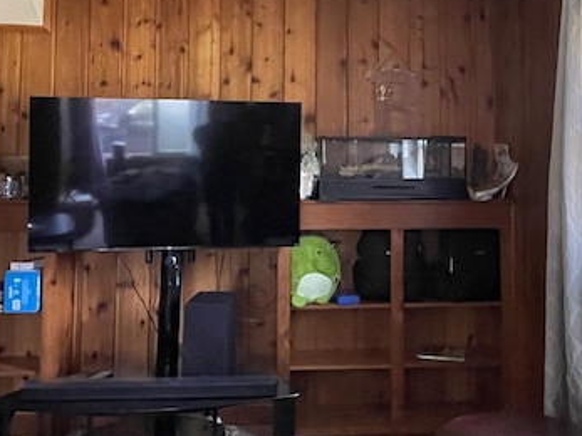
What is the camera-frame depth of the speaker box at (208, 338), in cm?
258.0
